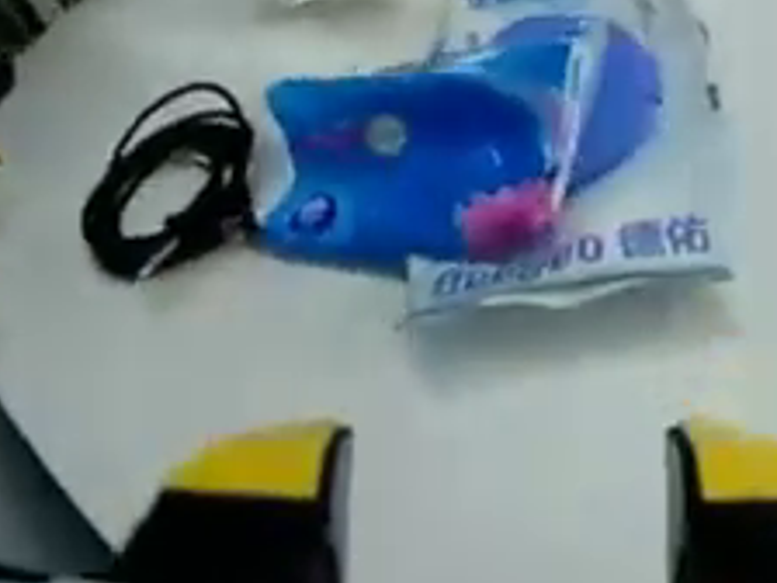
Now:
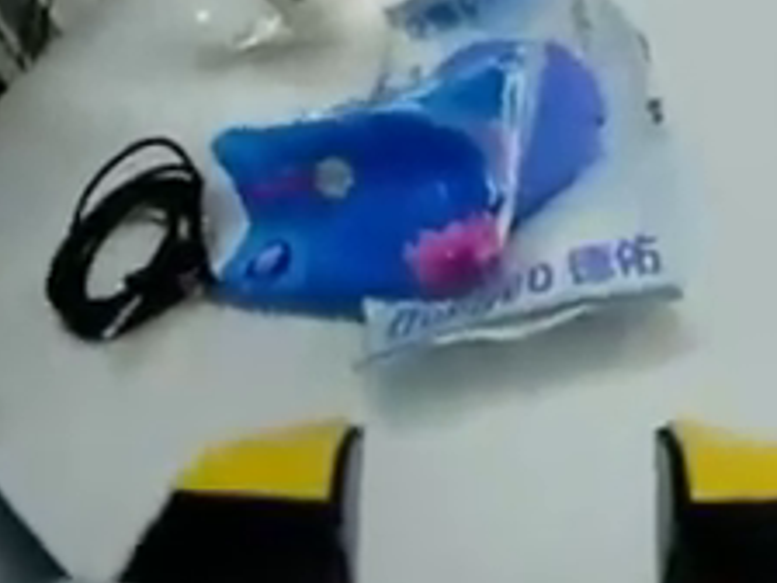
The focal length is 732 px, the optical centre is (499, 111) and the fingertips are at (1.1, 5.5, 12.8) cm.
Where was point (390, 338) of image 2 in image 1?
[434, 296]
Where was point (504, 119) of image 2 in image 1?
[566, 90]
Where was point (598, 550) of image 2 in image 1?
[630, 526]
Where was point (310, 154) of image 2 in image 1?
[365, 110]
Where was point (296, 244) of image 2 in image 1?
[342, 199]
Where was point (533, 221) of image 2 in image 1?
[587, 192]
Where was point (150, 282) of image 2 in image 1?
[190, 226]
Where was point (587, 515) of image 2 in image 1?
[621, 491]
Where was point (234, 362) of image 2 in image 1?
[272, 310]
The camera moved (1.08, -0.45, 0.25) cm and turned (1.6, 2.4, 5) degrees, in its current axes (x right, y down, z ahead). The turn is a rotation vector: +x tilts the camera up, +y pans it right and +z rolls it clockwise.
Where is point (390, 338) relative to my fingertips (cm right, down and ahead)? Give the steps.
Same point in image 1: (434, 296)
Lens distortion: too large to triangulate
Depth ≈ 22.0 cm
Right of the camera ≈ -3.4 cm
Down from the camera ≈ 7.1 cm
From the fingertips = (right, down, depth) - fingertips = (-3.4, 7.1, 22.0) - (1.1, 5.5, 12.8) = (-4.5, 1.6, 9.2) cm
Between the fingers? no
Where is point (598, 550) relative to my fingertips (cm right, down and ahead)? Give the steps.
Same point in image 1: (630, 526)
Lens distortion: too large to triangulate
Depth ≈ 16.6 cm
Right of the camera ≈ 2.6 cm
Down from the camera ≈ 11.5 cm
From the fingertips = (right, down, depth) - fingertips = (2.6, 11.5, 16.6) - (1.1, 5.5, 12.8) = (1.5, 6.0, 3.8) cm
Between the fingers? no
